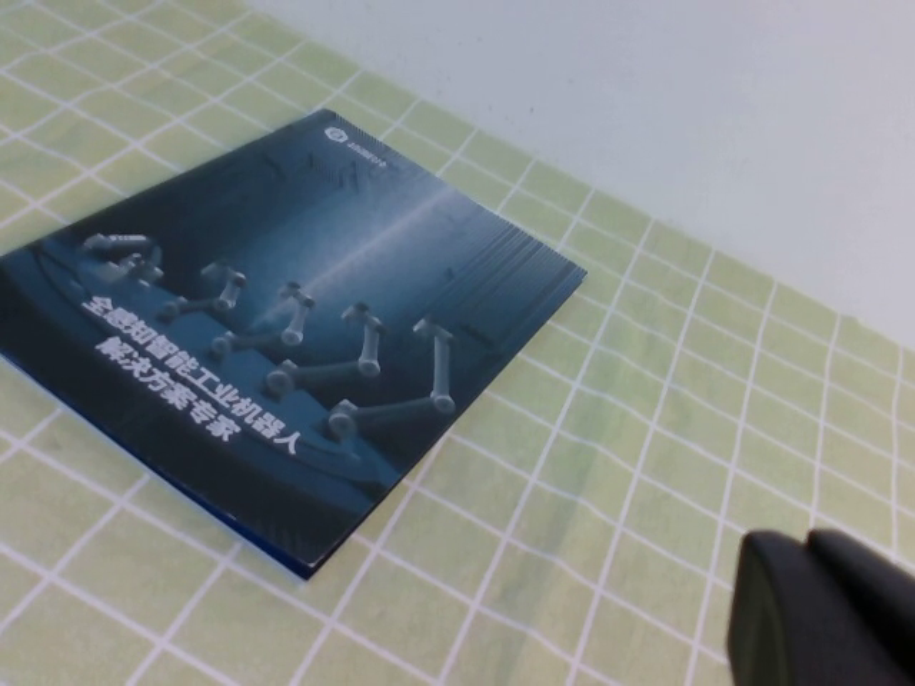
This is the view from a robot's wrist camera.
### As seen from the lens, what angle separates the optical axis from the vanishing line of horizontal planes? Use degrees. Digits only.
41

